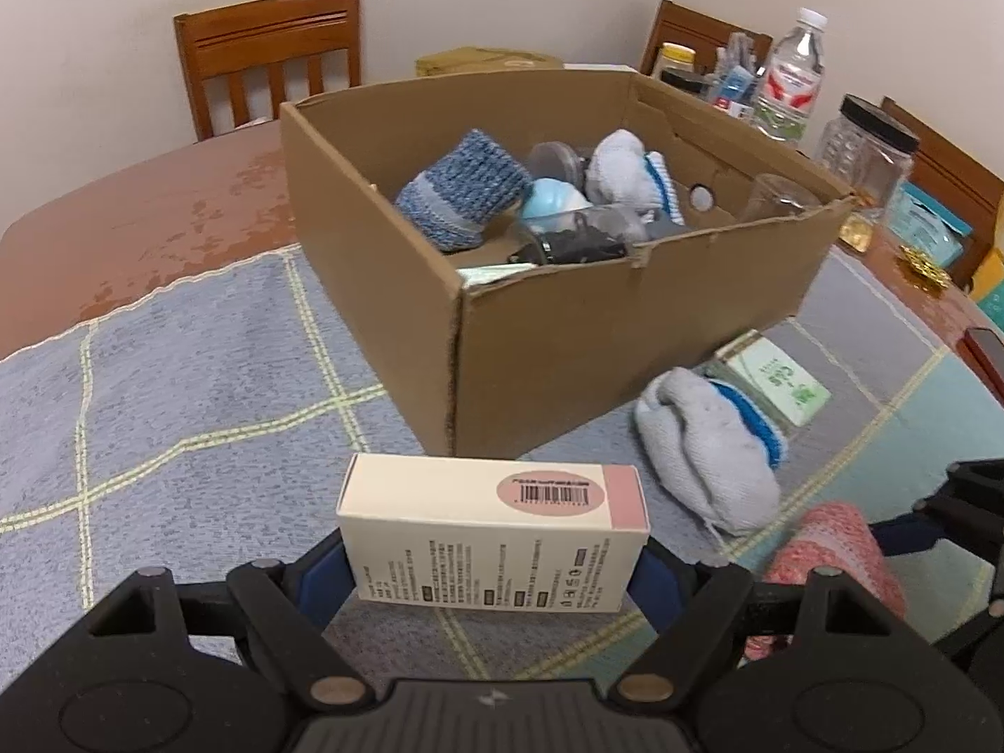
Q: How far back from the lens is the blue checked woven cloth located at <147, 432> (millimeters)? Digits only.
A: 224
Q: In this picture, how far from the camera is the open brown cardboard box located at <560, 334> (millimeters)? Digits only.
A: 177
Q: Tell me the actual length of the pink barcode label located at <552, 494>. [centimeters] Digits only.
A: 2.7
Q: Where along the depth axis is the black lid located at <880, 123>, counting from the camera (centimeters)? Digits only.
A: 33.4
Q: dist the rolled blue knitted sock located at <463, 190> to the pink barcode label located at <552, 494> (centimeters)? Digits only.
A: 23.5
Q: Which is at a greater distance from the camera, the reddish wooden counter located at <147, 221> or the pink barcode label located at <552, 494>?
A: reddish wooden counter
